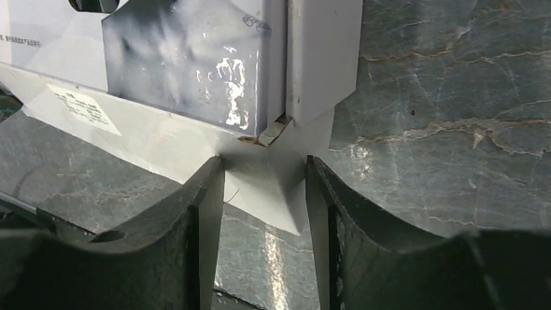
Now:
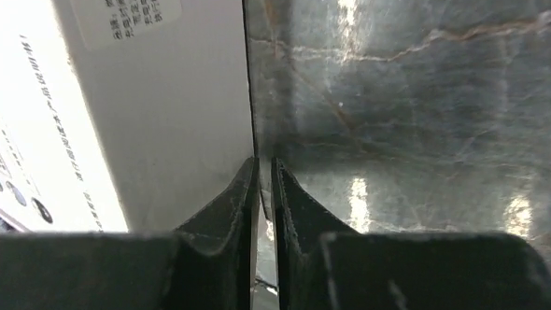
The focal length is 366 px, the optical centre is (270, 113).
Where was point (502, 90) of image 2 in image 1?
[395, 168]
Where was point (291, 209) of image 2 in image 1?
on the gripper
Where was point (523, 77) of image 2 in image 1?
[402, 162]
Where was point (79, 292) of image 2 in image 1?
on the gripper
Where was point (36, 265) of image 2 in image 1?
on the gripper
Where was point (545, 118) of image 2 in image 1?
[417, 183]
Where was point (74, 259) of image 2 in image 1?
on the gripper
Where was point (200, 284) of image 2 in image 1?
on the gripper
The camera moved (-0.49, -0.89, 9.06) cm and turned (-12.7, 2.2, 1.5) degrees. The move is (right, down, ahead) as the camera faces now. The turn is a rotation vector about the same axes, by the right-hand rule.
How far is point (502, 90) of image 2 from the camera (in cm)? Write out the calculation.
Same point in image 1: (395, 168)
Lens distortion: small
With the camera's turn undone = (395, 168) rotated by (12.7, -2.2, -1.5) degrees = (379, 83)
Shift in x = 379 - 502 = -123 px
Pixels from centre = 379 - 270 = 109 px
Depth = (focal length · move right - pixels from centre · move ahead) / shift = (366 · (-0.49) - 109 · 9.06) / (-123) = (-179.34 - 987.54) / (-123) = -1166.88 / (-123) = 9.5 cm
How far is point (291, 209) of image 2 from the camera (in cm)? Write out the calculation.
Same point in image 1: it moves with the camera, so can't triangulate
Depth ≈ 9.1 cm
